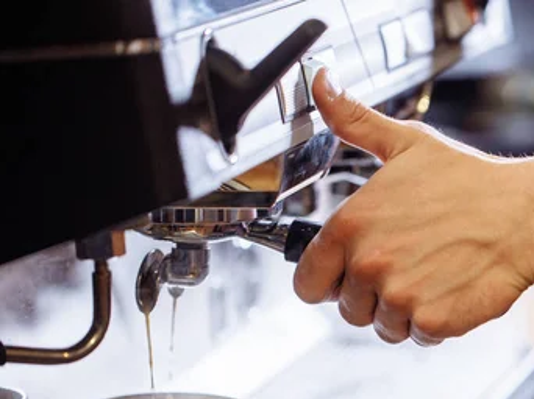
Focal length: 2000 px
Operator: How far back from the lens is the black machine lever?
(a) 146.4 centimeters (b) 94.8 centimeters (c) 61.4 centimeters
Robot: b
